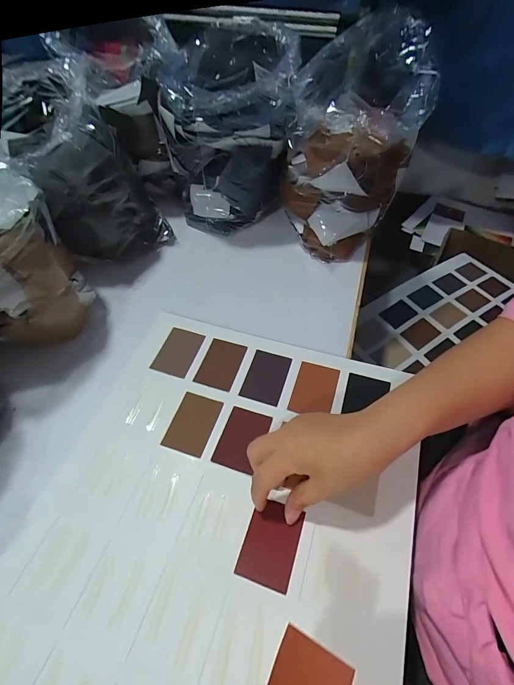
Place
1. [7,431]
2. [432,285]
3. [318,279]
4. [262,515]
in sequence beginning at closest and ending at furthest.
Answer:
[262,515]
[7,431]
[318,279]
[432,285]

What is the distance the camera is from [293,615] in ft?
0.926

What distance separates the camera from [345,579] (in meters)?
0.297

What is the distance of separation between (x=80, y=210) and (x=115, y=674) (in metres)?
0.504

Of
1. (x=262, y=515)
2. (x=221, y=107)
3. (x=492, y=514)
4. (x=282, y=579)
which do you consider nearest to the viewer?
(x=492, y=514)

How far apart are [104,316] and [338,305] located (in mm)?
355

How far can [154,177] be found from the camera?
0.613 metres

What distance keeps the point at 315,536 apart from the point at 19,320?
1.315 feet

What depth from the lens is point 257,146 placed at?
0.489 meters

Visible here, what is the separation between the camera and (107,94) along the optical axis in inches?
21.41

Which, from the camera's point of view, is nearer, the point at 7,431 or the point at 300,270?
the point at 7,431

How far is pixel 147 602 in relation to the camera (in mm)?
299

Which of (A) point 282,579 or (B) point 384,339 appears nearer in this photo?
(A) point 282,579

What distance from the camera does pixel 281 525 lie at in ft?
1.059

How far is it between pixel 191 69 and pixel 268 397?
514 millimetres

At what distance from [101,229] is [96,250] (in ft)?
0.121

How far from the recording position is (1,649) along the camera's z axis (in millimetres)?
275

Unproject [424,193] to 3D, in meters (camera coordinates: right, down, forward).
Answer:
(0.765, -0.681, 1.568)

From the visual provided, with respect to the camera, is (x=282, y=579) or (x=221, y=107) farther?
(x=221, y=107)

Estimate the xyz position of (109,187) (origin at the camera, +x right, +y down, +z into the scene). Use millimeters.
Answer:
(-201, -211, 468)

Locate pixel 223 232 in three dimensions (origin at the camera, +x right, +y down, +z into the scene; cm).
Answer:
(-5.8, -19.1, 59.5)

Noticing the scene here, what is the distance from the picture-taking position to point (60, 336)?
0.450 m

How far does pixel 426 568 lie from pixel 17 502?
39.6 cm
